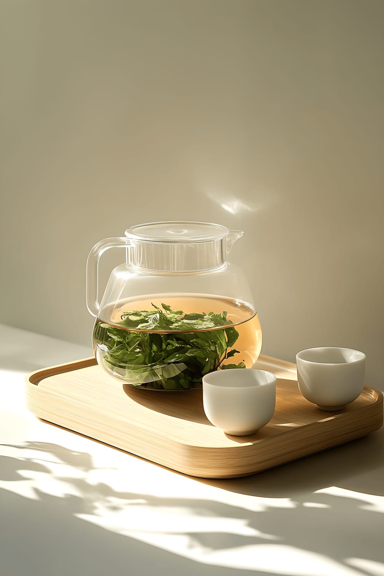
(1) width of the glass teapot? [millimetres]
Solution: Best guess: 143 millimetres.
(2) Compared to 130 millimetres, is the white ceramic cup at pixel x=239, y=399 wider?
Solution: no
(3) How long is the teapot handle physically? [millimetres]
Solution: It measures roughly 66 millimetres.
